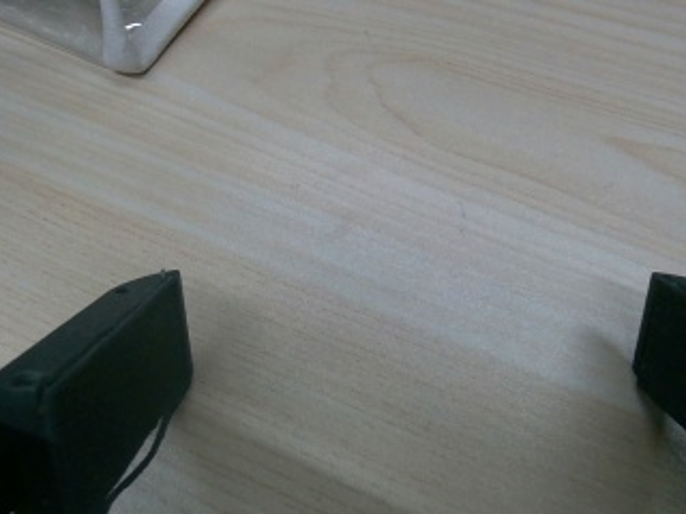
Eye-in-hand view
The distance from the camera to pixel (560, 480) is 8.5 cm.
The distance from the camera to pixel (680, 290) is 7.1 cm.
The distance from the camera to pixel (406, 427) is 9.1 cm.
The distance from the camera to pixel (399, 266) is 10.7 cm.
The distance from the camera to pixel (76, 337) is 6.4 cm.
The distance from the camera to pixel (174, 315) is 8.0 cm.
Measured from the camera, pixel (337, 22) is 14.7 cm away.
